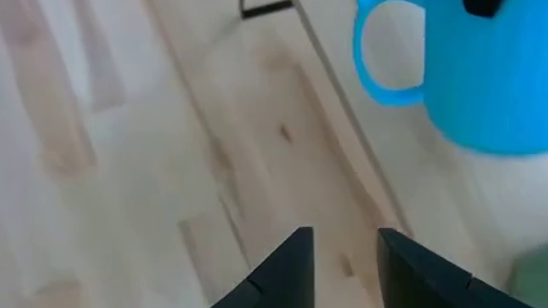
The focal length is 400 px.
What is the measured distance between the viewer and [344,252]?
1.202 ft

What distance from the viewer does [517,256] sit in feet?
0.738

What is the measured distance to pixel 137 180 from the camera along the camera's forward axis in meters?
0.379

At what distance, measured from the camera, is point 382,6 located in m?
0.280

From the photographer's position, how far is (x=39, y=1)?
0.436 meters

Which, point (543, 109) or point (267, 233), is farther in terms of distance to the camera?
point (267, 233)

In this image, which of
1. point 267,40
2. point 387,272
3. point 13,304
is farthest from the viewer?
point 267,40

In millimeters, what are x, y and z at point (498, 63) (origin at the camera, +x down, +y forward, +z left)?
(-37, 154, -91)

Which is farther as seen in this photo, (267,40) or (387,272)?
(267,40)

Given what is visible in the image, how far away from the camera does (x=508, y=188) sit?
0.239 metres

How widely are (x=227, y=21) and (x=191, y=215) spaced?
21.4 centimetres

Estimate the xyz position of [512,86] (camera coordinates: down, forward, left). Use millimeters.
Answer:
(-28, 157, -100)

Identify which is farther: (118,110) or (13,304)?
(118,110)

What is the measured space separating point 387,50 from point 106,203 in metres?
0.274

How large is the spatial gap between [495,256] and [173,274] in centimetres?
26.0

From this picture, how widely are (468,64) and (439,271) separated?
0.118 meters

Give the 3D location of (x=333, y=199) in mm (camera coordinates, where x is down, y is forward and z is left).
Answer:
(45, 384, -59)

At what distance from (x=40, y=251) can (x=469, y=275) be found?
0.371 meters

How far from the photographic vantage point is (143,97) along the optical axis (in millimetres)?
407

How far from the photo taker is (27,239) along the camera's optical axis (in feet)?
1.168

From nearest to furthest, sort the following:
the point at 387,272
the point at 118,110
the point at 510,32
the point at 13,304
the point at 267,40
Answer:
the point at 387,272
the point at 510,32
the point at 13,304
the point at 118,110
the point at 267,40

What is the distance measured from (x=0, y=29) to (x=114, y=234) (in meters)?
0.237

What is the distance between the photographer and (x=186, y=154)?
1.280ft
